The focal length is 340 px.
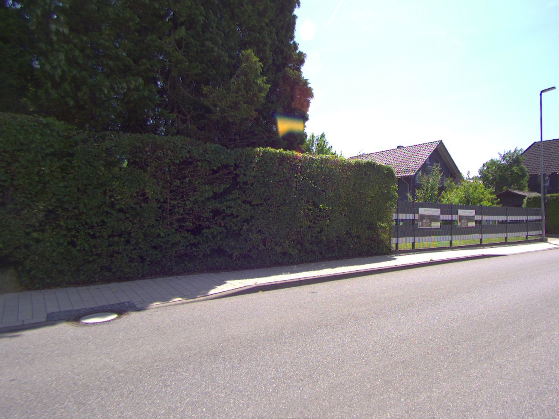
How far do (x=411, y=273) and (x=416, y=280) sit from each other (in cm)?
84

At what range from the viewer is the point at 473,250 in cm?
1171

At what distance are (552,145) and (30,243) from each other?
56.2m

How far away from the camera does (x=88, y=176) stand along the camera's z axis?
623 cm

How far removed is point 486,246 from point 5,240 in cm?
1524

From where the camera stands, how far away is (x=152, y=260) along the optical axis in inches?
282

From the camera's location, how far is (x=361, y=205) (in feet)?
33.6

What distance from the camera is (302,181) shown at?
349 inches

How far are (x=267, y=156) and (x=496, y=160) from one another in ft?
114

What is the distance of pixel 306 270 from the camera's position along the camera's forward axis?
7.59m

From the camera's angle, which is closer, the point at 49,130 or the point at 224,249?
the point at 49,130

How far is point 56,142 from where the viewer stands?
5974 millimetres

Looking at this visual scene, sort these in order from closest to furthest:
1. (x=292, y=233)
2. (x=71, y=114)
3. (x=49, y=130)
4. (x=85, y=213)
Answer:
(x=49, y=130) < (x=85, y=213) < (x=71, y=114) < (x=292, y=233)

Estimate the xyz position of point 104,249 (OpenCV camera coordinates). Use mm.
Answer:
(-3245, 719, 6479)

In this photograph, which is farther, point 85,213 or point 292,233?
point 292,233

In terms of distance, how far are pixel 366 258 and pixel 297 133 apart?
4175 millimetres

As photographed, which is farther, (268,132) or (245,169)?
(268,132)

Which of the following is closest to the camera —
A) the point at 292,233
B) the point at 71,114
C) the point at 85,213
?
the point at 85,213

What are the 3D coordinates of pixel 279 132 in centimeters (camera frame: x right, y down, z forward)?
(1, -212, 985)

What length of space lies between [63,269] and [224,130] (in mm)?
4920

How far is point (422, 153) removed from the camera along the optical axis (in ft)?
116

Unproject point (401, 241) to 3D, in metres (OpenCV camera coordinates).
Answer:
(4.69, 1.17, 13.02)

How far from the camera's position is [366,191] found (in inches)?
407
